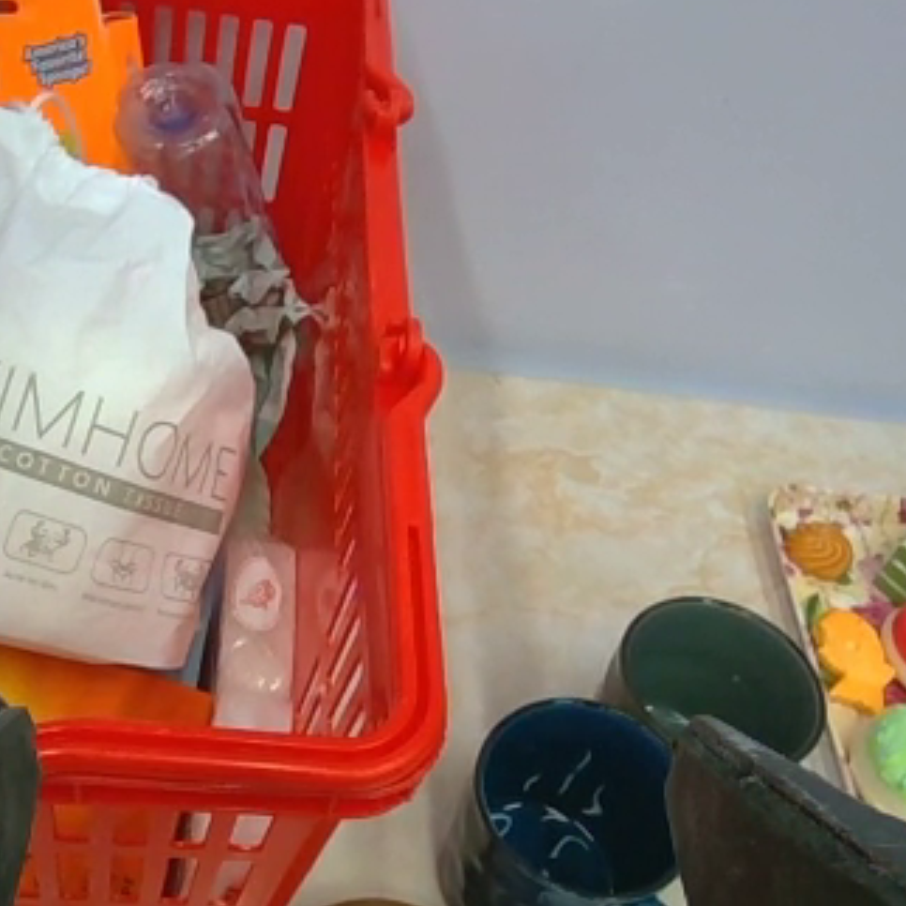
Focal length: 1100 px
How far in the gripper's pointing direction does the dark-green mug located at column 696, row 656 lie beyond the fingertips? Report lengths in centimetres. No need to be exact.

Approximately 23 centimetres.

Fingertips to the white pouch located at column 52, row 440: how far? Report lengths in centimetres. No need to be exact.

I'd put it at 22 centimetres.

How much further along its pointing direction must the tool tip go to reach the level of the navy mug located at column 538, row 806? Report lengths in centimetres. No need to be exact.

Approx. 17 centimetres.

